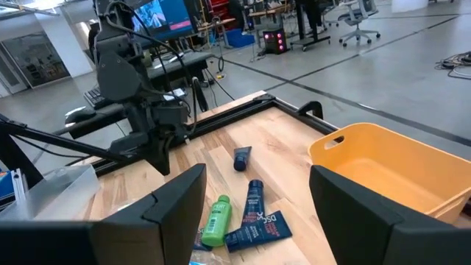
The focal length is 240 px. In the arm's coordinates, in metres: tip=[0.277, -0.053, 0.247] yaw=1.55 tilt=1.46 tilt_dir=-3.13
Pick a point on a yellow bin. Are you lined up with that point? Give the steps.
Yellow bin: at (390, 169)
Spot straight below the gripper: below the image
Error right in the image ≈ 0.213 m
Error up in the image ≈ 0.265 m
Image right, in the arm's axes = (cos(yaw), sin(yaw)) = (cos(1.55), sin(1.55)) = (0.021, 1.000)
Image up, in the arm's axes = (-sin(yaw), cos(yaw)) = (-1.000, 0.021)
Move = error right * image right + error up * image up = 0.213 * (0.021, 1.000) + 0.265 * (-1.000, 0.021) = (-0.261, 0.219) m
Goal = tip + move = (0.277, -0.053) + (-0.261, 0.219) = (0.016, 0.166) m
Length of the move = sqrt((-0.261)^2 + 0.219^2) = 0.341 m
Lined up (within 0.02 m)? 0.341 >= 0.02, so no
